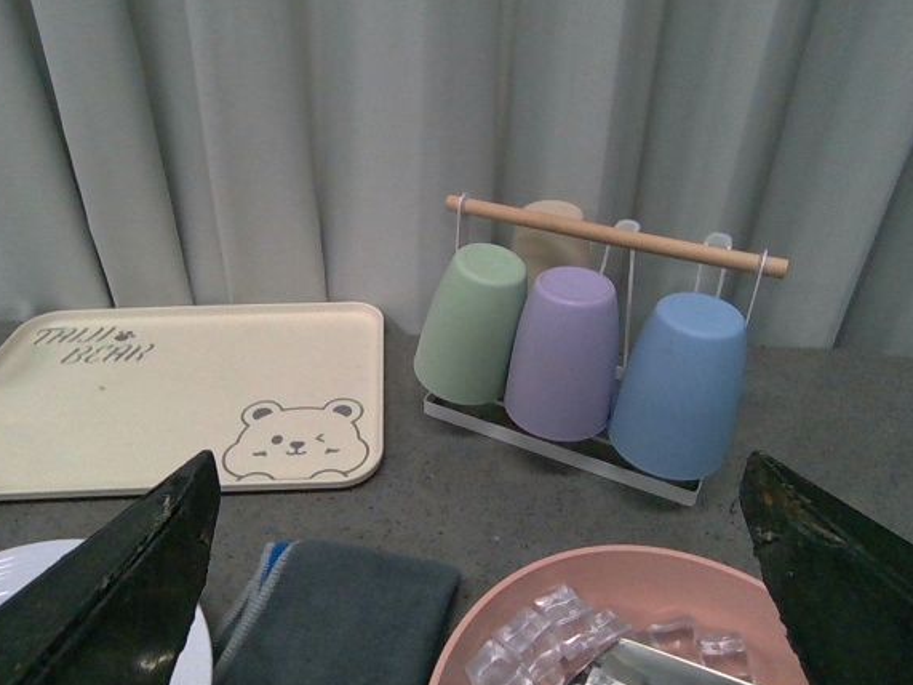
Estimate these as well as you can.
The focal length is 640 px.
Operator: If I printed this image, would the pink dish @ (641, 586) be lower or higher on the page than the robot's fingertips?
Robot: lower
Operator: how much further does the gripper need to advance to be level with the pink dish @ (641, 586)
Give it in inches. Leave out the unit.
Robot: 5.3
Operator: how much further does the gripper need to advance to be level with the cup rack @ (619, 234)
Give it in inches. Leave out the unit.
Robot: 14.3
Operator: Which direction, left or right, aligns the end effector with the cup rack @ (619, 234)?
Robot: right
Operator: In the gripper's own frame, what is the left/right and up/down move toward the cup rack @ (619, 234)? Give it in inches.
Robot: 5.6 right / 4.2 down
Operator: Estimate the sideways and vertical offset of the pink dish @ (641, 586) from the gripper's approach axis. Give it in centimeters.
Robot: 10.7 right / 20.5 down
